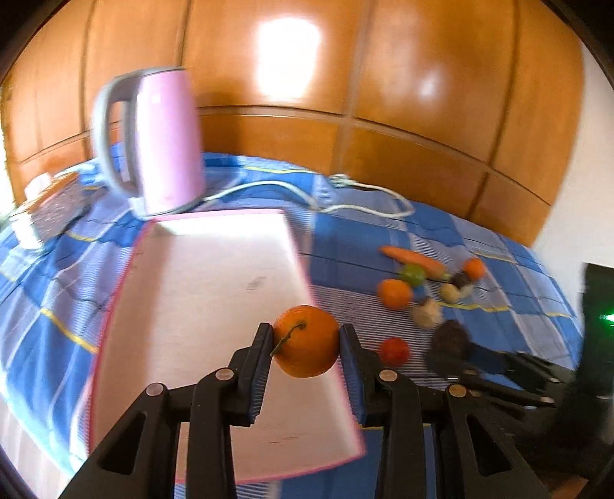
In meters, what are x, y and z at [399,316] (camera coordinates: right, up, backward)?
(0.108, -0.055, -0.251)

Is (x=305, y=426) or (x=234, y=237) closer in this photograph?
(x=305, y=426)

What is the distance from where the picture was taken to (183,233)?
29.6cm

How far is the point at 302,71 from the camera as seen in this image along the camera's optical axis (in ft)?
1.16

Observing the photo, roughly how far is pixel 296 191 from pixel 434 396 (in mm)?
434

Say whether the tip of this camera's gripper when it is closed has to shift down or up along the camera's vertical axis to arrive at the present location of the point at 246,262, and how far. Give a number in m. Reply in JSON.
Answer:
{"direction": "up", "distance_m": 0.041}

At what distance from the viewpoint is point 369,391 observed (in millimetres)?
71

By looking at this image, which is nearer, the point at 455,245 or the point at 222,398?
the point at 222,398

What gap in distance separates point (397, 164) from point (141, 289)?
0.53m

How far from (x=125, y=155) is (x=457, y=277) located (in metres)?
0.51

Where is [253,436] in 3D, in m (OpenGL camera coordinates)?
(-0.036, -0.120, -0.134)

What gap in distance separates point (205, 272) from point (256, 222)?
10.1cm

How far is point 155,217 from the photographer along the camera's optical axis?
0.28 metres

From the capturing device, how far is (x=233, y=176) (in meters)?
0.47

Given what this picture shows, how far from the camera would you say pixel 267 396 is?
160mm

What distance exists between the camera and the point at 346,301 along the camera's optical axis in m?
0.26

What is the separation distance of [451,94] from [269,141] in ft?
1.42

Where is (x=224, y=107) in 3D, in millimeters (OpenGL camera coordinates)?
(-173, 347, -404)

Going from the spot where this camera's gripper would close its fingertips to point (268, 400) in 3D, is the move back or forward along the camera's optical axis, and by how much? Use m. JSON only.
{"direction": "forward", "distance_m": 0.027}

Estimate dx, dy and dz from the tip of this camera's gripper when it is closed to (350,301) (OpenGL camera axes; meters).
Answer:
(0.051, -0.003, -0.128)

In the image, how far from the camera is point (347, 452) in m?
0.12

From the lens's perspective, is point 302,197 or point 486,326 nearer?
point 486,326

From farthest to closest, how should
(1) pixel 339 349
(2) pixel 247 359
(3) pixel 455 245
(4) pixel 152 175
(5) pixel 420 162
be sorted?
(5) pixel 420 162 > (3) pixel 455 245 > (4) pixel 152 175 > (1) pixel 339 349 > (2) pixel 247 359

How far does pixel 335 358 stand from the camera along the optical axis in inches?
4.43

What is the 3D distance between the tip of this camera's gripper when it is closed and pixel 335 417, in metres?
0.08

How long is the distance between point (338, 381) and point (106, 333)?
196mm

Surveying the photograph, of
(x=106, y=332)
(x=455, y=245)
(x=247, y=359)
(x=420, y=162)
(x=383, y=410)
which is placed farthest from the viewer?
(x=420, y=162)
